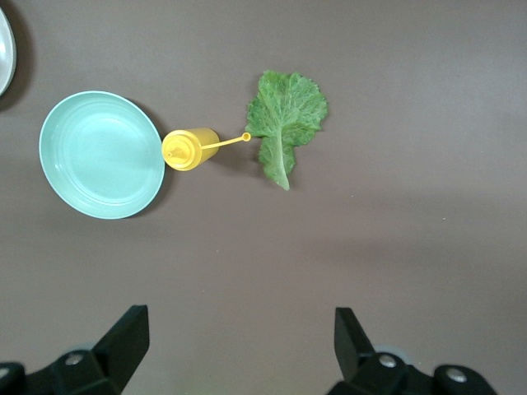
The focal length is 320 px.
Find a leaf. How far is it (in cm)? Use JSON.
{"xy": [288, 109], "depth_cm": 47.0}
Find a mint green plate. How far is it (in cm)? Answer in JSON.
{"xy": [101, 158], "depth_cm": 51.0}
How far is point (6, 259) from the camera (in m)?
0.569
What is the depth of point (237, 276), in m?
0.558
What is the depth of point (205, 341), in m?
0.594
